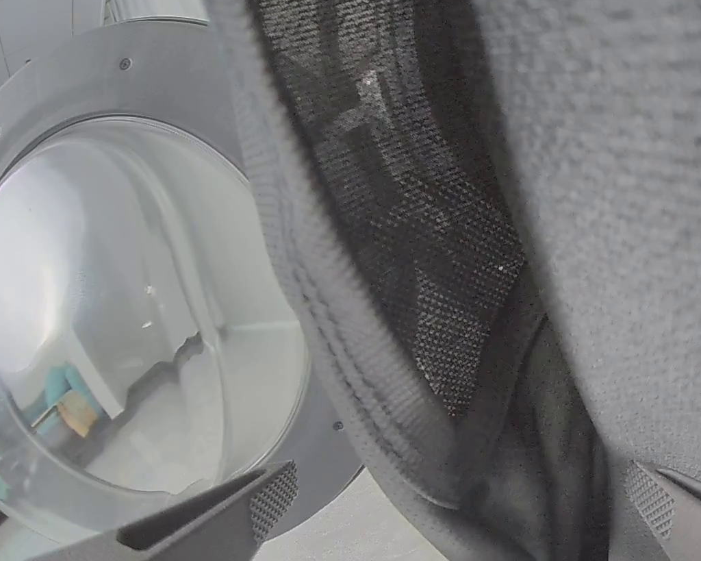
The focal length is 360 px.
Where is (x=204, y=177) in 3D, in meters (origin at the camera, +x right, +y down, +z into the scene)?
(-0.102, -0.069, 0.242)

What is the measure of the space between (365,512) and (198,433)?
1.408ft

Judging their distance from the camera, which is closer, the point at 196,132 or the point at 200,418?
the point at 196,132

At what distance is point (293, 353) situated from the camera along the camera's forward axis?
0.864 feet

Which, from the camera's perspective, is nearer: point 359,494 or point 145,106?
point 145,106

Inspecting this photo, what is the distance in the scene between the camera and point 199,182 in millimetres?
243

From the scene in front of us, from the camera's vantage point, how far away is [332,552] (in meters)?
0.524

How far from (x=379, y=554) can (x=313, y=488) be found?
317 millimetres

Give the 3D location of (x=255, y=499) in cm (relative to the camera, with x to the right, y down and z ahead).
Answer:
(-2.7, 5.6, 8.5)

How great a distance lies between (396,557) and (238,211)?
0.516 meters

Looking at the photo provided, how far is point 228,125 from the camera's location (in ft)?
0.779

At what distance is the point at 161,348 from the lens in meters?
0.269

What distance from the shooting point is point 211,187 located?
9.58 inches

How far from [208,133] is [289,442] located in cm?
23.2

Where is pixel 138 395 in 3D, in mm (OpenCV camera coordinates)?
(-173, 88, 270)

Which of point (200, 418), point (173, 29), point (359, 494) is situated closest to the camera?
point (173, 29)

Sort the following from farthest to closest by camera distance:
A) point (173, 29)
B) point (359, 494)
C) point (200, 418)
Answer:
point (359, 494) > point (200, 418) > point (173, 29)

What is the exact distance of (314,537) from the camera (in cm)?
57.8

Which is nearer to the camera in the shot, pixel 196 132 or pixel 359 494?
pixel 196 132

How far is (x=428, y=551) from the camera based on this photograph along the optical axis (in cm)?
43.0

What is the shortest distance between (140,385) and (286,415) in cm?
12.0

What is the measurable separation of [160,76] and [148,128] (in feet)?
0.123

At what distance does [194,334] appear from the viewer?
270mm
